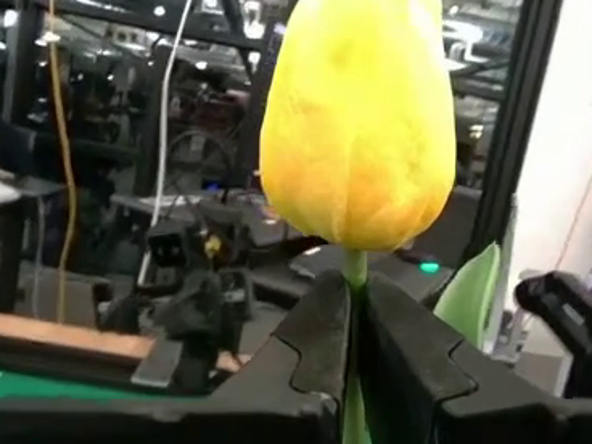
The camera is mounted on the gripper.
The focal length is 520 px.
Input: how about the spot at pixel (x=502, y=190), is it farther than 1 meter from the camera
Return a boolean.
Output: false
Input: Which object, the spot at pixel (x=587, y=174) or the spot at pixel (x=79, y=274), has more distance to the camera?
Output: the spot at pixel (x=79, y=274)
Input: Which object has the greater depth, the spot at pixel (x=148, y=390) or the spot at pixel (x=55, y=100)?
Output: the spot at pixel (x=55, y=100)
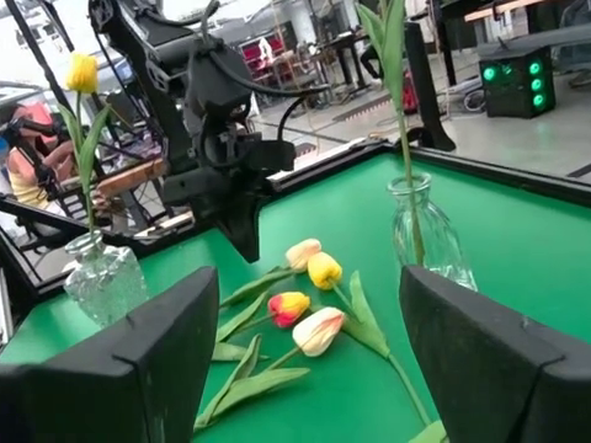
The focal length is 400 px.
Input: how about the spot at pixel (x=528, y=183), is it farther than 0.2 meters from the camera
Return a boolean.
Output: true
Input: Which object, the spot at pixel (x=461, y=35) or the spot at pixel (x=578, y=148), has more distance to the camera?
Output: the spot at pixel (x=461, y=35)
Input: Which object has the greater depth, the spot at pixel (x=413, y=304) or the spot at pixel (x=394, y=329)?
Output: the spot at pixel (x=394, y=329)
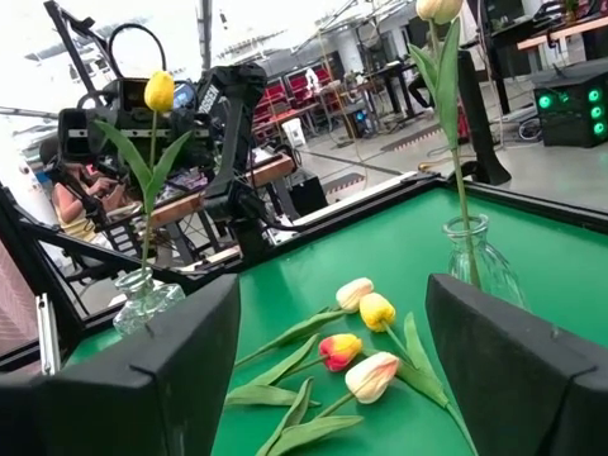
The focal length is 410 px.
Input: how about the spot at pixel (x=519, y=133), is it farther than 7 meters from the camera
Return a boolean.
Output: false
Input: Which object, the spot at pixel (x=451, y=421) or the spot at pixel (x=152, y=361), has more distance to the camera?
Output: the spot at pixel (x=451, y=421)
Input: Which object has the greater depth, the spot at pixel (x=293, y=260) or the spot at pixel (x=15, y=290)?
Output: the spot at pixel (x=15, y=290)
